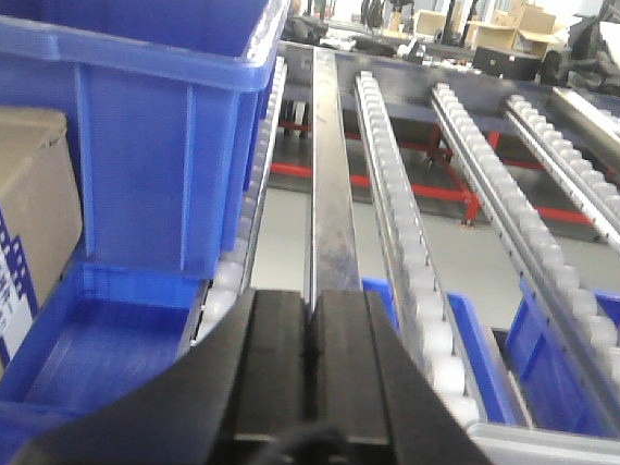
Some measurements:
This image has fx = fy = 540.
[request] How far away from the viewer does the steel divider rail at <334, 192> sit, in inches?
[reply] 22.0
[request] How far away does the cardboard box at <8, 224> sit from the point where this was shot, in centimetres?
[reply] 28.1
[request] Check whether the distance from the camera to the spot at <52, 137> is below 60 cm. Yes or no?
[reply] yes
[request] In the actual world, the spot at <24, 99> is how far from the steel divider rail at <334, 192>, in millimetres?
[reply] 311
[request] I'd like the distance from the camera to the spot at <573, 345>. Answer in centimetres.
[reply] 46.4
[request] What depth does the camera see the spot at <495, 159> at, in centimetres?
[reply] 77.0
